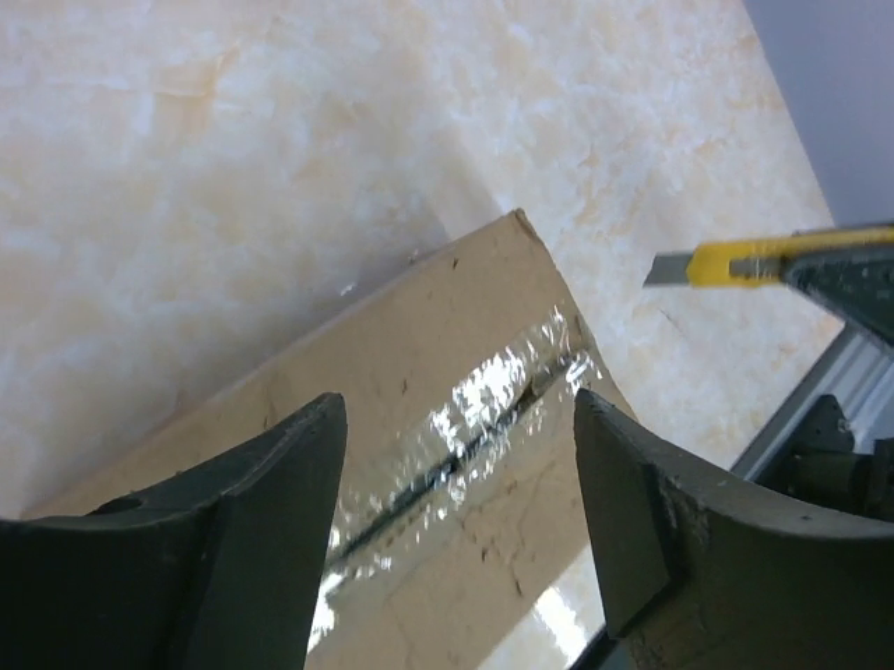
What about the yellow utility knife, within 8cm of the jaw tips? no
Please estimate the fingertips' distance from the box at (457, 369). around 10.3cm
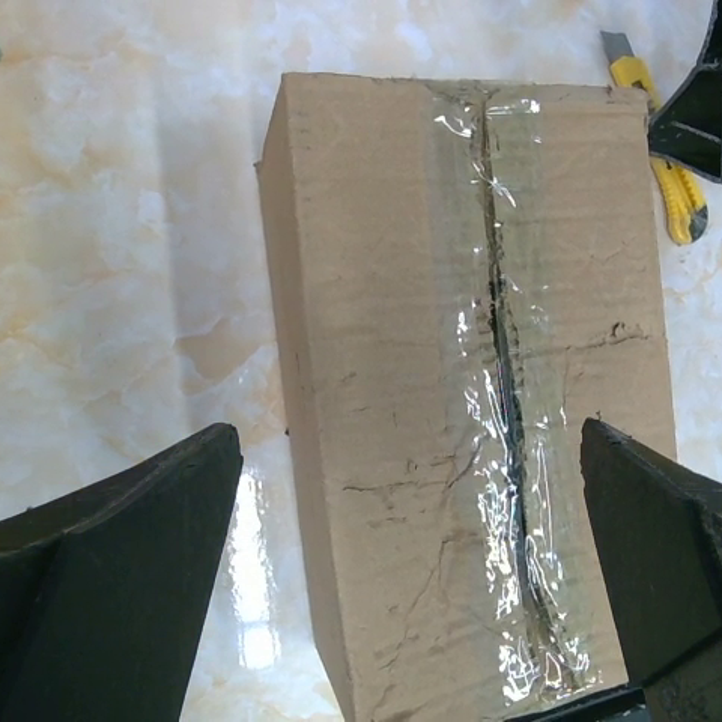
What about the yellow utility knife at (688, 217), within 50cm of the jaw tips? yes
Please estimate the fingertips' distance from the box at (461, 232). around 11.9cm
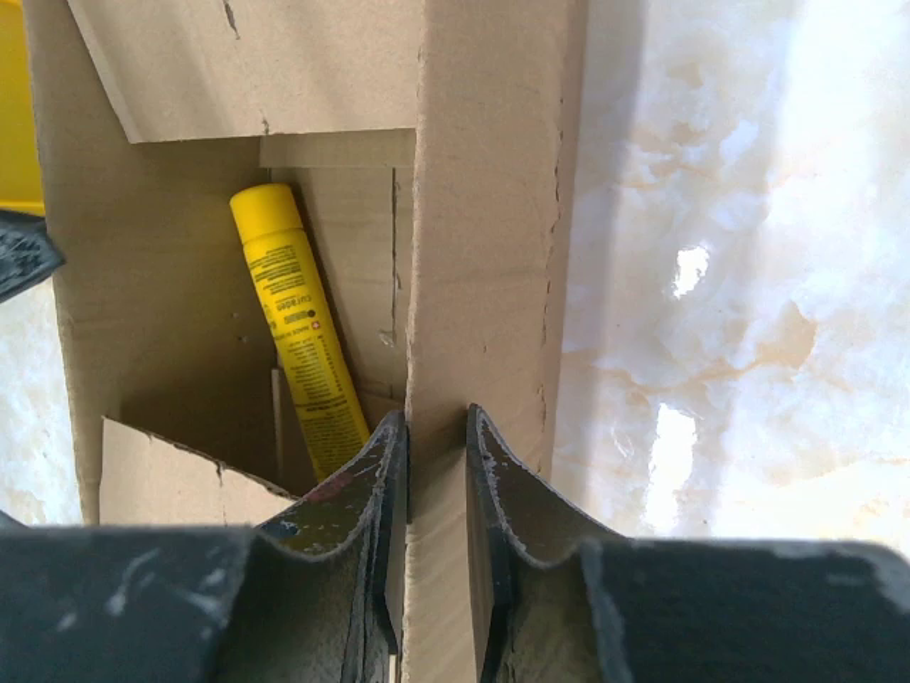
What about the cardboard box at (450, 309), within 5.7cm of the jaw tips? yes
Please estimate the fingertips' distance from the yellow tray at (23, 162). around 38.9cm
